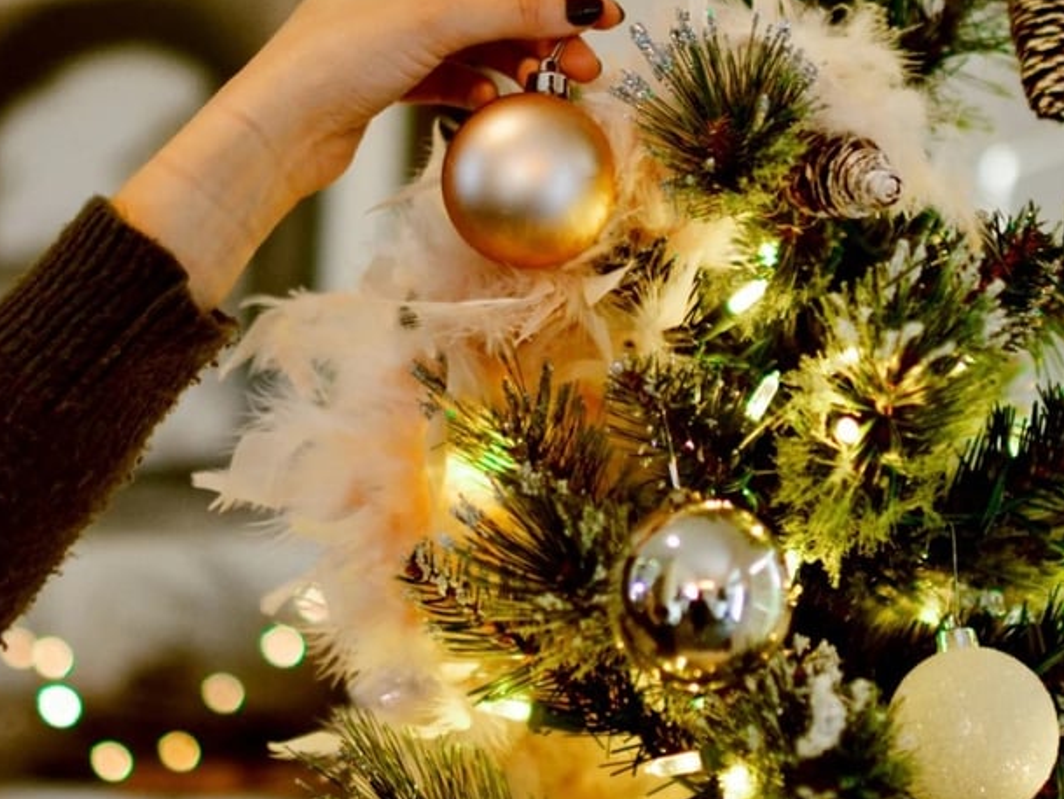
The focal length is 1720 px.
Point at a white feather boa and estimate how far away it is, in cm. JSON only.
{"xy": [476, 324], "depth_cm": 62.4}
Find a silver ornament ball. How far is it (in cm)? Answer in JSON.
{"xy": [703, 593], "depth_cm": 51.7}
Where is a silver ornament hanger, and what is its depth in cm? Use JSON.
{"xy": [554, 60], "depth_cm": 65.8}
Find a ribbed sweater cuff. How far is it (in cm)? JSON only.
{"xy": [95, 301], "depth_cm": 57.5}
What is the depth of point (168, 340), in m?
0.583
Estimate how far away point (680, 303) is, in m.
0.621
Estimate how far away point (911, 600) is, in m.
0.613
